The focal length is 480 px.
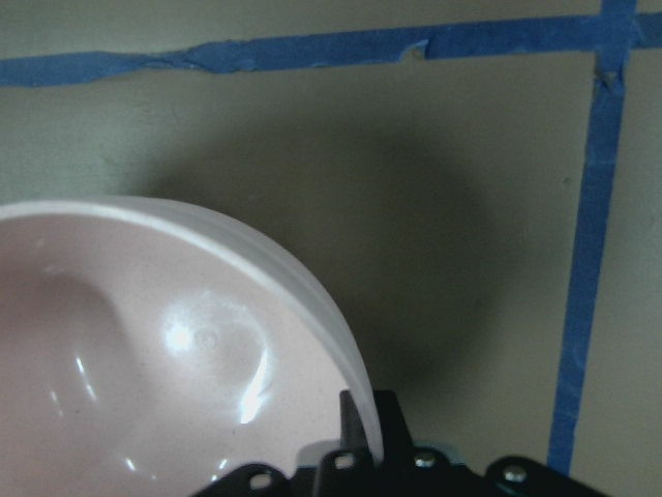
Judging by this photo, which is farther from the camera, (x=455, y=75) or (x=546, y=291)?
(x=546, y=291)

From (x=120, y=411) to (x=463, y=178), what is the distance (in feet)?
0.533

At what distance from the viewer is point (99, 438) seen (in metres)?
0.191

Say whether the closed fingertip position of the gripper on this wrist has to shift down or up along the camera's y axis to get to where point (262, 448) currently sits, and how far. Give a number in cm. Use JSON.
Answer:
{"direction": "down", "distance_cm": 2.1}

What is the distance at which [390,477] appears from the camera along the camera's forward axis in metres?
0.110

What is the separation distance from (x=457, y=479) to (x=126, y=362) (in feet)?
0.465

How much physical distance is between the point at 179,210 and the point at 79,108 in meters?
0.066

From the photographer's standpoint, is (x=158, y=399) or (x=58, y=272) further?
(x=158, y=399)

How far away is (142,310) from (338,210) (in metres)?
0.087

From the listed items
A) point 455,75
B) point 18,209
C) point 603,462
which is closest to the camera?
point 18,209

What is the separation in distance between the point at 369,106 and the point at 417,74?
18 mm

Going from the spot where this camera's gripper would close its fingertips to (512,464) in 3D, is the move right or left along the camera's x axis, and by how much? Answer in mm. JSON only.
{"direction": "right", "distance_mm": 29}

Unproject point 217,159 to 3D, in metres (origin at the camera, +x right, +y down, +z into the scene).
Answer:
(-0.042, -0.030, 0.168)

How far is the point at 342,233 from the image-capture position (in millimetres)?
172

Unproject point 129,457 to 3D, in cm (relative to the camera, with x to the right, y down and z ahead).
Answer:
(-8.4, 8.6, 19.3)

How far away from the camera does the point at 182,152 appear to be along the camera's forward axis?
0.551ft

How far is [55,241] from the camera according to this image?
16.2cm

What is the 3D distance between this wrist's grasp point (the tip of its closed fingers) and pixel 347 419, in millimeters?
26

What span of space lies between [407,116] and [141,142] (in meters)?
0.093

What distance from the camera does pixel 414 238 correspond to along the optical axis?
17.0 centimetres

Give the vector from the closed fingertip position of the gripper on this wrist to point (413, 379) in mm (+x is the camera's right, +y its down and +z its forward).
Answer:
(20, -6, 32)

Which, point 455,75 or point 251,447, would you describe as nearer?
point 455,75

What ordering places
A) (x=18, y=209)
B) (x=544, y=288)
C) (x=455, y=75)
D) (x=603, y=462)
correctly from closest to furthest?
(x=18, y=209), (x=455, y=75), (x=544, y=288), (x=603, y=462)

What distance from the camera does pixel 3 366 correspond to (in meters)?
0.174

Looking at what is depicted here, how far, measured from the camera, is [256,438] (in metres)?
0.191

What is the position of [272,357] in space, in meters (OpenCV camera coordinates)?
(-0.025, 0.044, 0.187)

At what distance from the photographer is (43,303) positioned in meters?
0.177
